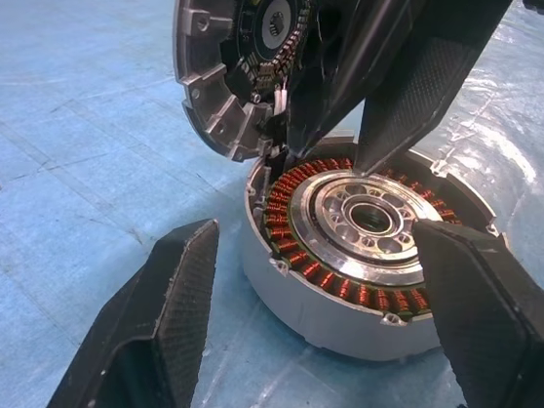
est. distance the spot at pixel (307, 20) to the spot at pixel (230, 373) (cm):
10.6
the spot at pixel (120, 127) depth from viewpoint (cm):
21.0
the spot at pixel (481, 300) depth (from camera) (cm):
7.0
sensor-to-spot at pixel (469, 194) distance (cm):
14.8
which farther the spot at pixel (230, 373) vs the spot at pixel (124, 32):
spot at pixel (124, 32)
3D distance between the spot at pixel (481, 300) and the spot at pixel (124, 32) (cm):
32.7
the spot at pixel (307, 20) depth (cm):
10.8
the spot at pixel (203, 186) depth (from camera) (cm):
18.1
